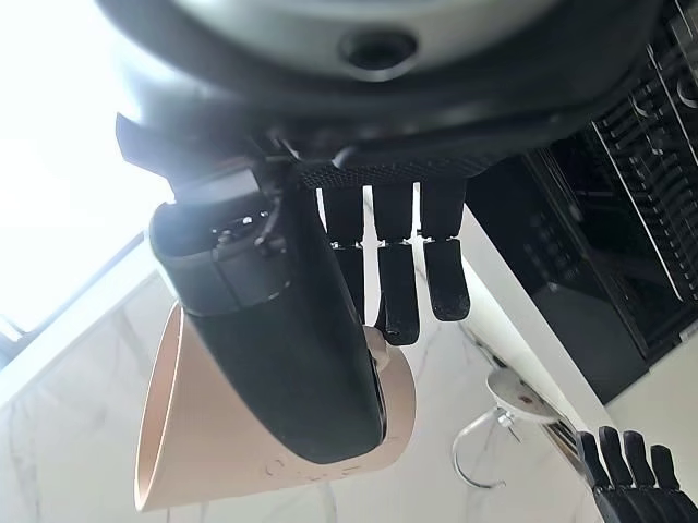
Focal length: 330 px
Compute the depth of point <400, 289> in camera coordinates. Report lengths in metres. I'd say 0.152 m.
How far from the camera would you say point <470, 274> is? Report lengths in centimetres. Roughly 40.3 cm from the viewpoint.
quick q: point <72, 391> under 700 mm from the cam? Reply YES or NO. NO
